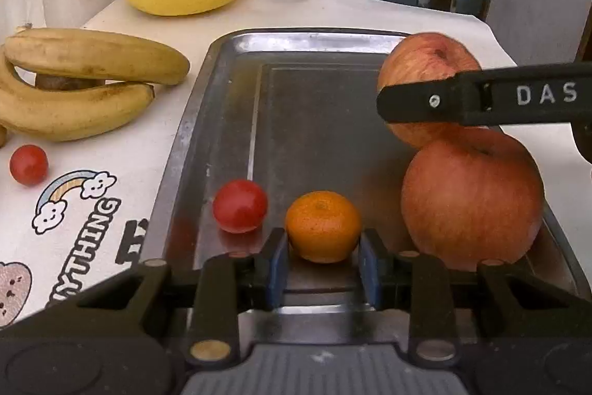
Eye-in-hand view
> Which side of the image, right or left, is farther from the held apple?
left
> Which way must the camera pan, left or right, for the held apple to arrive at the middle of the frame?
right
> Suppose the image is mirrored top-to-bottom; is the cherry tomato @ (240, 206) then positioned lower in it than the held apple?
no
